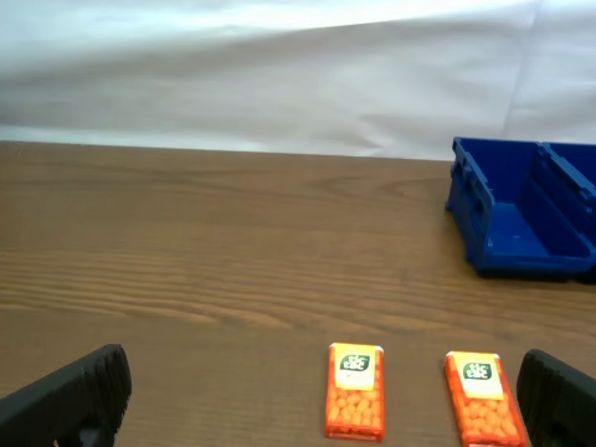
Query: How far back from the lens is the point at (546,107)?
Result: 513 mm
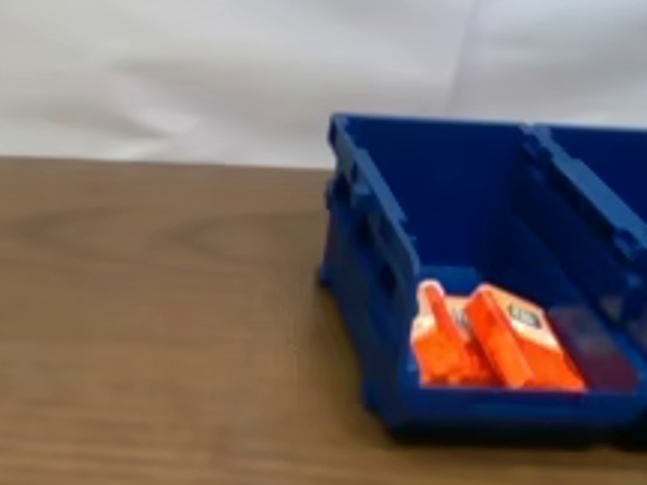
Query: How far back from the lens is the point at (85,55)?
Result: 545 mm
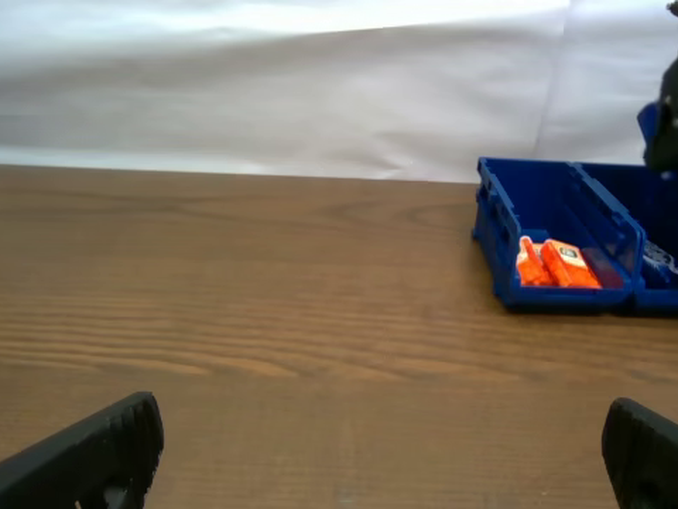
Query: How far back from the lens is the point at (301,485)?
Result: 254 mm
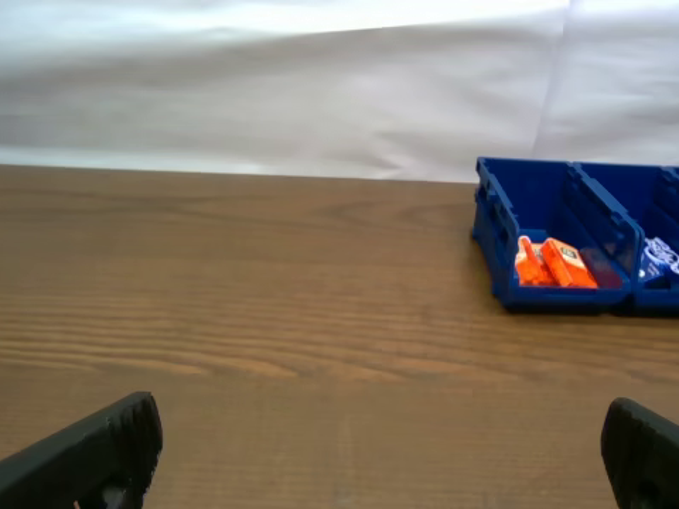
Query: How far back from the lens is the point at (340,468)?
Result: 263 mm
